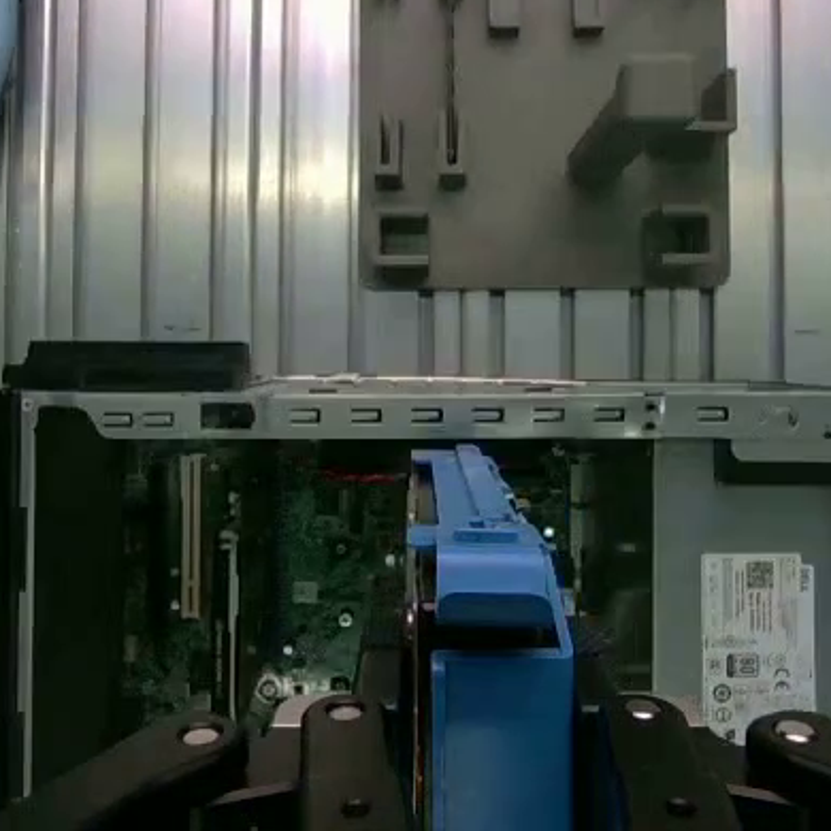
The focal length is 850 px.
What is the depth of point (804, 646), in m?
0.317
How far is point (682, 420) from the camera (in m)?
0.307
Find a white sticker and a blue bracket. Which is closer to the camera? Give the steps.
White sticker: pixel (757, 595), depth ≈ 31.8 cm
Blue bracket: pixel (501, 697), depth ≈ 12.3 cm
Comparison: 12.3 < 31.8
Answer: blue bracket
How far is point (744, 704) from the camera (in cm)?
31.7
